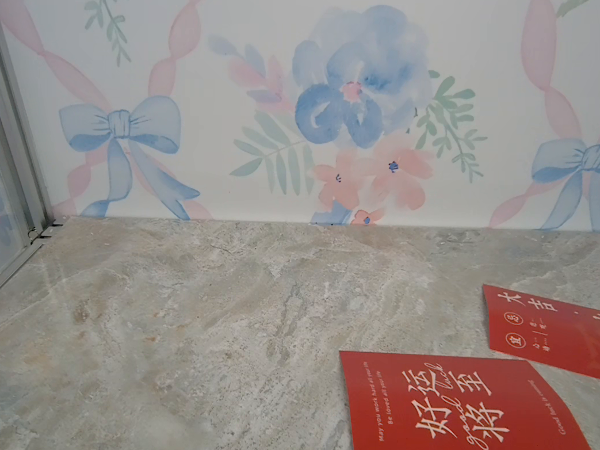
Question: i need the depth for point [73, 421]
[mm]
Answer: 221 mm

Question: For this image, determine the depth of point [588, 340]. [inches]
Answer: 12.4 in

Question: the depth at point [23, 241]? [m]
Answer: 0.442 m

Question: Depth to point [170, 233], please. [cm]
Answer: 42.9 cm

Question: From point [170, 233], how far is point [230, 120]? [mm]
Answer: 142 mm

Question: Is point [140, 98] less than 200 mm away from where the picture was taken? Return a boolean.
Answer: false

